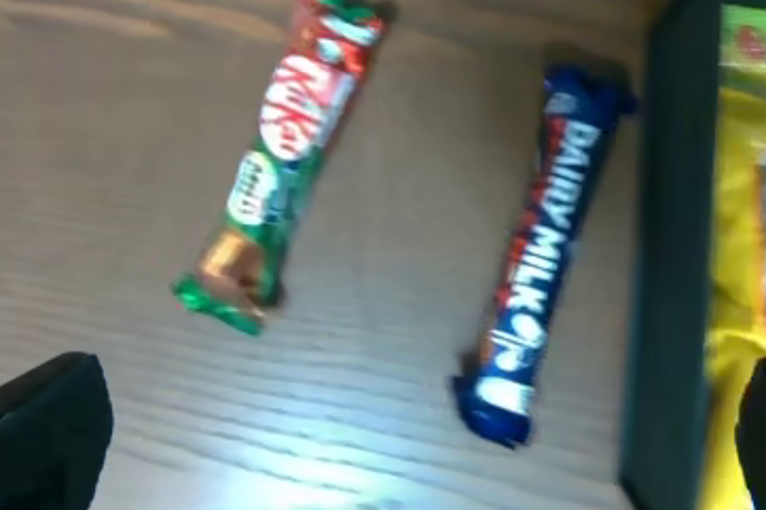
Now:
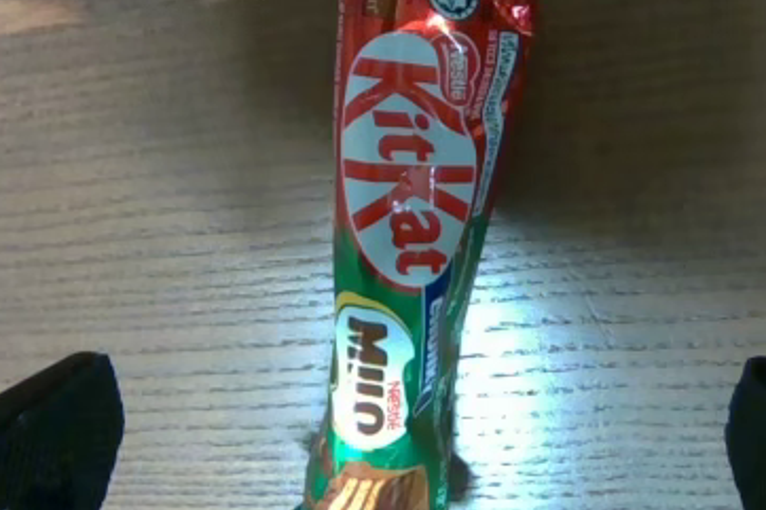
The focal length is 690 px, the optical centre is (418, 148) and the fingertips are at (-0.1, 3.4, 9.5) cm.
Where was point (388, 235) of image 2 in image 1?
[278, 133]
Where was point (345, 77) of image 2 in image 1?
[278, 70]
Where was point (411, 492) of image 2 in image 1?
[254, 256]
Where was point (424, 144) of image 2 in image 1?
[302, 103]
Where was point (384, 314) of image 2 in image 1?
[263, 162]
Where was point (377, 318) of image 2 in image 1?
[259, 162]
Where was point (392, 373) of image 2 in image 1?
[261, 190]
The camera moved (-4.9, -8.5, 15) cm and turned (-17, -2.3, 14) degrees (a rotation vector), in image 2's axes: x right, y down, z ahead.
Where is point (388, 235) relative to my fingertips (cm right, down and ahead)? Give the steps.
Match in image 1: (278, 133)
Lens distortion: small
Without the rotation = (278, 133) rotated by (17, 2.3, -14) degrees = (276, -43)
Disparity in y = -43 − 235 = -278 px
Pixels from centre = -43 − 148 = -191 px
Depth = (focal length × move down − pixels from centre × move ahead) ÷ disparity = (690 × (-8.5) − (-191) × 15) ÷ (-278) = (-5865 − (-2865)) ÷ (-278) = -3000 ÷ (-278) = 10.8 cm
Right of the camera = (x − centre x) × depth ÷ focal length = (388 − 418) × 10.8 ÷ 690 = -0.5 cm
Down from the camera = (y − centre y) × depth ÷ focal length = (235 − 148) × 10.8 ÷ 690 = 1.4 cm
Offset = (right, down, depth) − fingertips = (-0.5, 1.4, 10.8) − (-0.1, 3.4, 9.5) = (-0.4, -2.0, 1.3) cm
Between the fingers? no
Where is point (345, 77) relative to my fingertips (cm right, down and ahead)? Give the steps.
Match in image 1: (278, 70)
Lens distortion: small
Without the rotation = (278, 70) rotated by (17, 2.3, -14) degrees = (256, -111)
Disparity in y = -111 − 77 = -188 px
Pixels from centre = -111 − 148 = -259 px
Depth = (focal length × move down − pixels from centre × move ahead) ÷ disparity = (690 × (-8.5) − (-259) × 15) ÷ (-188) = (-5865 − (-3885)) ÷ (-188) = -1980 ÷ (-188) = 10.5 cm
Right of the camera = (x − centre x) × depth ÷ focal length = (345 − 418) × 10.5 ÷ 690 = -1.1 cm
Down from the camera = (y − centre y) × depth ÷ focal length = (77 − 148) × 10.5 ÷ 690 = -1.1 cm
Offset = (right, down, depth) − fingertips = (-1.1, -1.1, 10.5) − (-0.1, 3.4, 9.5) = (-1.0, -4.5, 1.0) cm
Between the fingers? no
